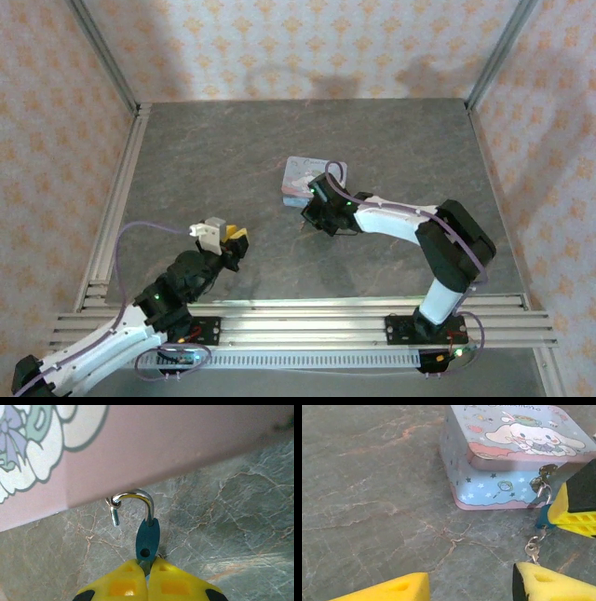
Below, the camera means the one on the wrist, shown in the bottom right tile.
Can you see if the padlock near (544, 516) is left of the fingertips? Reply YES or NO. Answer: NO
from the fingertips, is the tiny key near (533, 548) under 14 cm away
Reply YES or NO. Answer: NO
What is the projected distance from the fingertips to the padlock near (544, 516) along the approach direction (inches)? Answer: 7.1 in
